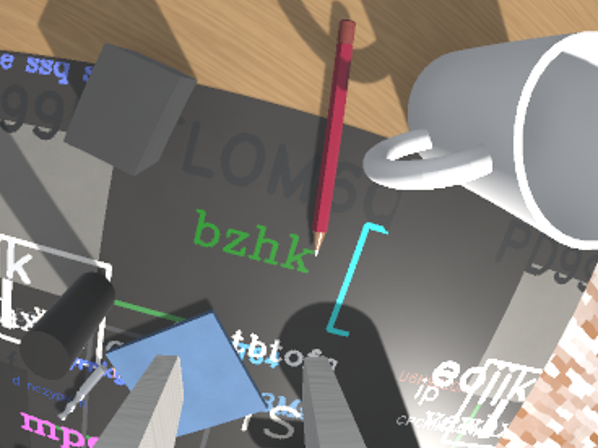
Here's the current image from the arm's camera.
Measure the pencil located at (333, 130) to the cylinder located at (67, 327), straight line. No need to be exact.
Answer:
6 inches.
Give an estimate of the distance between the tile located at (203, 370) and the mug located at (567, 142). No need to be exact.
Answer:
9 inches.
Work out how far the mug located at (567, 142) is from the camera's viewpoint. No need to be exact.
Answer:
7 inches.
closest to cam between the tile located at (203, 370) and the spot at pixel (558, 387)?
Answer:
The tile located at (203, 370).
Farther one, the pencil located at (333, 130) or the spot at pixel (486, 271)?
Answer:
The spot at pixel (486, 271).
